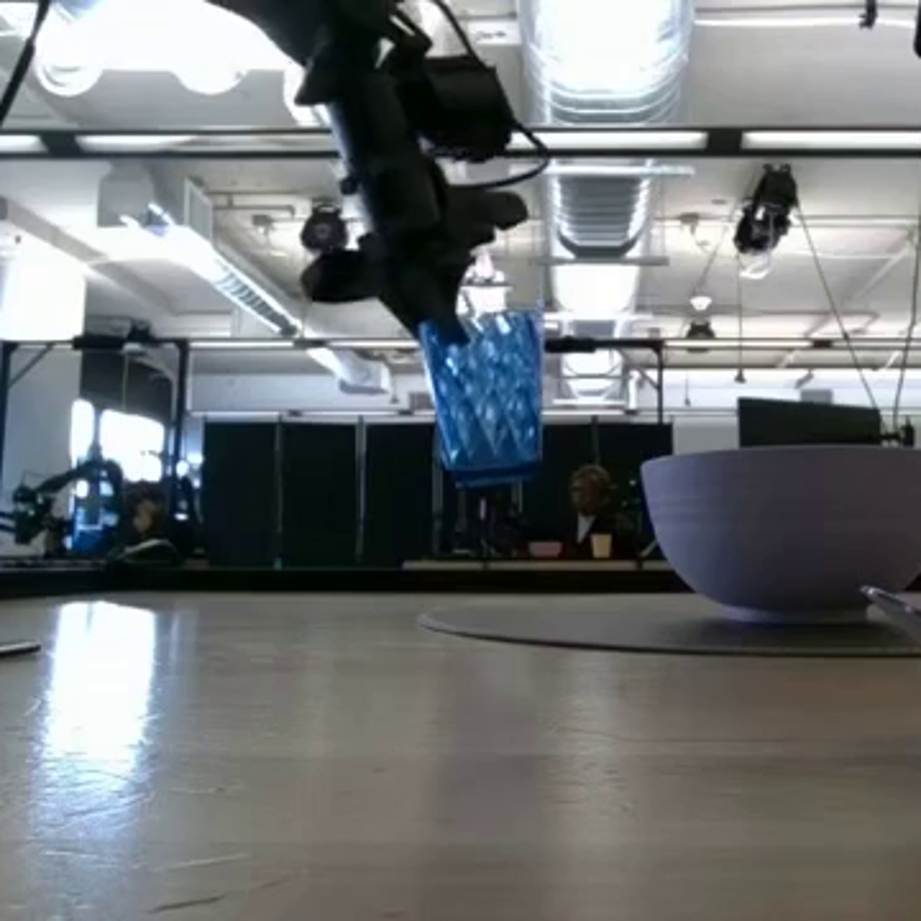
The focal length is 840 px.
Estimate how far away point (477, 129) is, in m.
0.634
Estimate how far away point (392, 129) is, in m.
0.583
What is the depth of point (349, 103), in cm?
57.8
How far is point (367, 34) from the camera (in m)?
0.583
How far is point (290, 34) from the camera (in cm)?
57.8
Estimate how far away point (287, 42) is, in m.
0.586
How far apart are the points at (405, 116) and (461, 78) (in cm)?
6.2
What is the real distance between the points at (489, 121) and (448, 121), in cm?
3.6
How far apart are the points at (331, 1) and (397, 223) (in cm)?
15.2
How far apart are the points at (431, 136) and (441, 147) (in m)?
0.014
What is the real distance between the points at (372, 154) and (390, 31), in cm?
8.5
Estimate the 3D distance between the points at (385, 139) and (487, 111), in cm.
9.2
